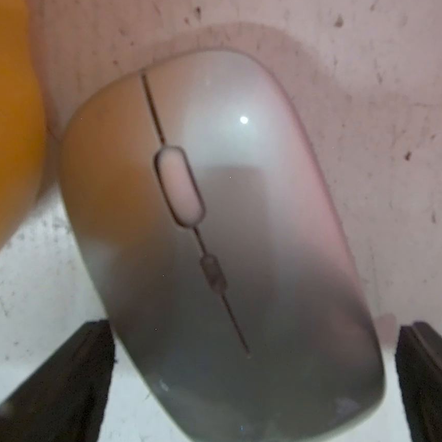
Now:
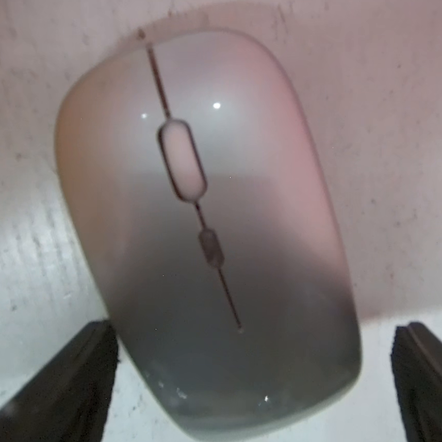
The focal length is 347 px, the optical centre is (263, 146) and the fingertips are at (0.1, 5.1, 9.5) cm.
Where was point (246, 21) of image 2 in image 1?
[441, 32]
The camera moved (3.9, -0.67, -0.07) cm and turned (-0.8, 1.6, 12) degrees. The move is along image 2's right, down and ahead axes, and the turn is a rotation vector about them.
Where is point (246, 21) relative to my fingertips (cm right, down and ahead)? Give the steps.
Match in image 1: (441, 32)
Lens distortion: small
Corrected for the turn = (441, 32) rotated by (0.8, -1.6, -12) degrees = (402, -5)
Disparity in x = 402 - 246 = 156 px
Pixels from centre = 402 - 263 = 139 px
Depth = (focal length * move right - pixels from centre * move ahead) / disparity = (347 * 3.9 - 139 * (-0.07)) / 156 = (1353.3 - (-9.73)) / 156 = 1363.03 / 156 = 8.7 cm
Right of the camera ~ -0.4 cm
Down from the camera ~ -2.9 cm
From the fingertips = (right, down, depth) - fingertips = (-0.4, -2.9, 8.7) - (0.1, 5.1, 9.5) = (-0.5, -8.0, -0.8) cm
Would the fingertips close on that exact spot? no
